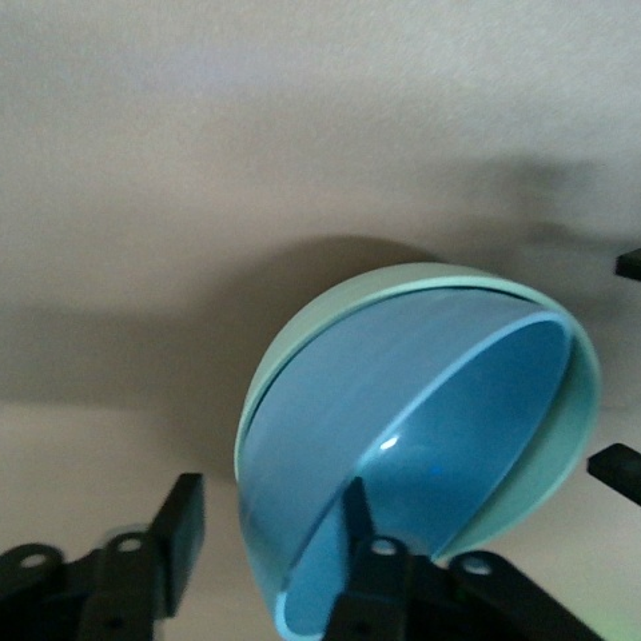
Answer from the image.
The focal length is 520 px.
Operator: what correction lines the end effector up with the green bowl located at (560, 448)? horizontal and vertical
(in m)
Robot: 0.114 m right; 0.010 m up.
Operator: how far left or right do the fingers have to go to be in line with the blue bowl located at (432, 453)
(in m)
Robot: 0.069 m right.
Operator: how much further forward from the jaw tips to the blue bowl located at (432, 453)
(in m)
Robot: 0.069 m.
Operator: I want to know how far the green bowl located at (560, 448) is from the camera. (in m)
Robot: 0.206 m.
